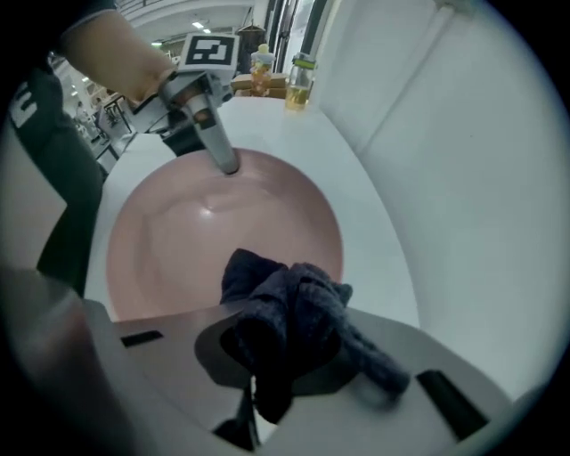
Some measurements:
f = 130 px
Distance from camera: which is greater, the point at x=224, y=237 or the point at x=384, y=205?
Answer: The point at x=384, y=205.
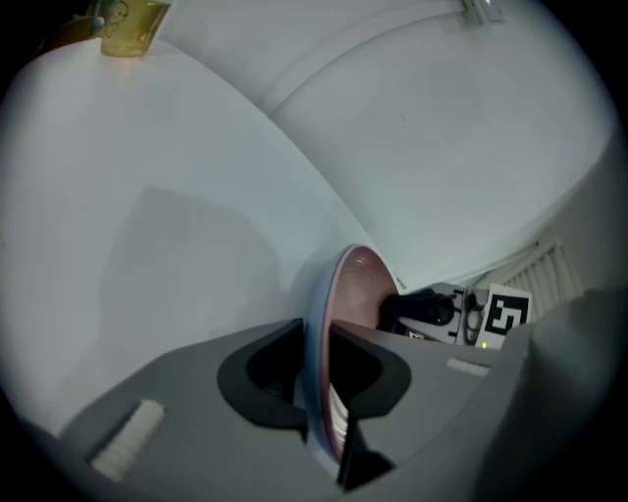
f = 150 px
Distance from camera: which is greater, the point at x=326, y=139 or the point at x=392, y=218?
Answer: The point at x=392, y=218.
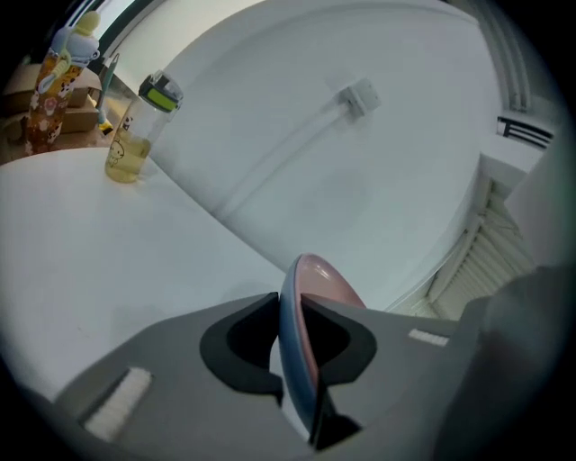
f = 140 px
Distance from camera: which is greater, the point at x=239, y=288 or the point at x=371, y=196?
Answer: The point at x=371, y=196.
